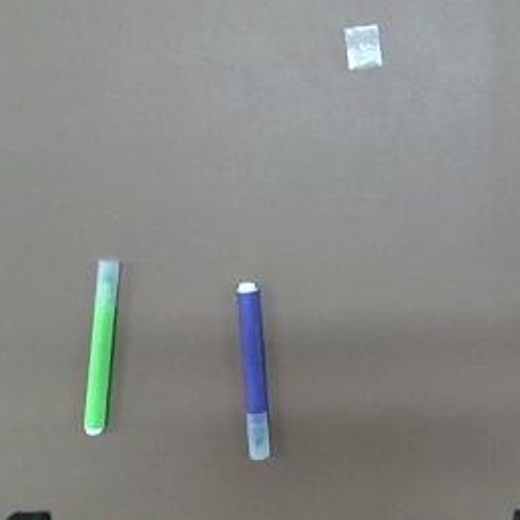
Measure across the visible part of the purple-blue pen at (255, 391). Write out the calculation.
Actual size ≈ 13.4 cm
Endpoints: (247, 281), (260, 460)
Apparent size = √((260 - 247)² + (460 - 281)²) = 179 px
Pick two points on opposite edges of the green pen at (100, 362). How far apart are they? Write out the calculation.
Actual size ≈ 13.3 cm
Endpoints: (94, 435), (110, 259)
Apparent size = √((110 - 94)² + (435 - 259)²) = 177 px
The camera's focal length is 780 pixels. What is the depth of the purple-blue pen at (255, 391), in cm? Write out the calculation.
Distance = focal length × actual size / apparent size = 780 × 13.4 / 179 = 58.4 cm
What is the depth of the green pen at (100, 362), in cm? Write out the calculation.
Distance = focal length × actual size / apparent size = 780 × 13.3 / 177 = 58.6 cm
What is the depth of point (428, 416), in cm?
57.6
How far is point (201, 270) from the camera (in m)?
0.57
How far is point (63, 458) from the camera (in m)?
0.59
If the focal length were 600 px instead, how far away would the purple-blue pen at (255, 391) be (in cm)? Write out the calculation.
Distance = focal length × actual size / apparent size = 600 × 13.4 / 179 = 44.9 cm
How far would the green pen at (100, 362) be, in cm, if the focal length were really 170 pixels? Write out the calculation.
Distance = focal length × actual size / apparent size = 170 × 13.3 / 177 = 12.8 cm
